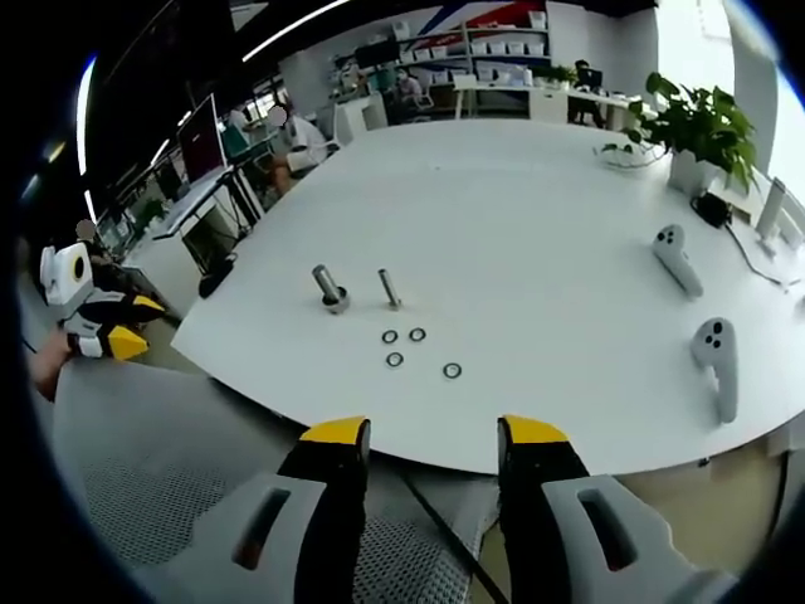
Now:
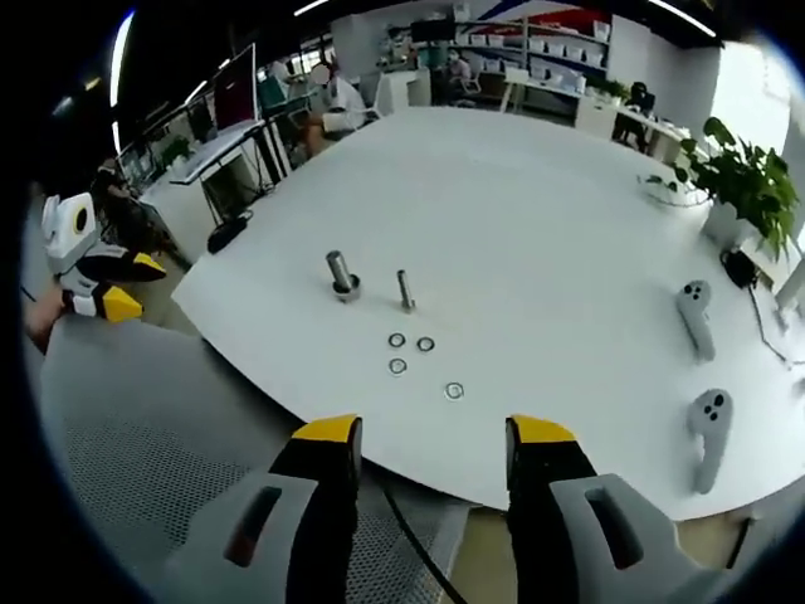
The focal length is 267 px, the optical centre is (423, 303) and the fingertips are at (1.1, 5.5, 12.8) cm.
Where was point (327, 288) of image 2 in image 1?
[317, 303]
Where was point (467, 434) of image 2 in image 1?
[471, 409]
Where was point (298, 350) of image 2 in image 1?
[299, 365]
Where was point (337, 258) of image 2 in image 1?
[322, 272]
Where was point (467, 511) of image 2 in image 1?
[488, 484]
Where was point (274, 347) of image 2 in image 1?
[276, 367]
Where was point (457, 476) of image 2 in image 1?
[466, 453]
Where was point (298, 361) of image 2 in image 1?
[300, 375]
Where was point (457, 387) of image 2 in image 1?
[454, 367]
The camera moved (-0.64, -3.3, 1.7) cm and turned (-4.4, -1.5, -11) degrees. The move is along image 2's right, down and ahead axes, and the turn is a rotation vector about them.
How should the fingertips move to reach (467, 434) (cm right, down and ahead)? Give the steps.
Match in image 1: (471, 409)
Lens distortion: too large to triangulate
Estimated depth ≈ 22.4 cm
Right of the camera ≈ 4.0 cm
Down from the camera ≈ 12.2 cm
Offset = (right, down, depth) − fingertips = (4.0, 12.2, 22.4) − (1.1, 5.5, 12.8) = (2.9, 6.7, 9.6) cm
Between the fingers? no
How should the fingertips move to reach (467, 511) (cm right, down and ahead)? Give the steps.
Match in image 1: (488, 484)
Lens distortion: too large to triangulate
Estimated depth ≈ 17.9 cm
Right of the camera ≈ 3.8 cm
Down from the camera ≈ 18.2 cm
Offset = (right, down, depth) − fingertips = (3.8, 18.2, 17.9) − (1.1, 5.5, 12.8) = (2.7, 12.7, 5.1) cm
Between the fingers? no
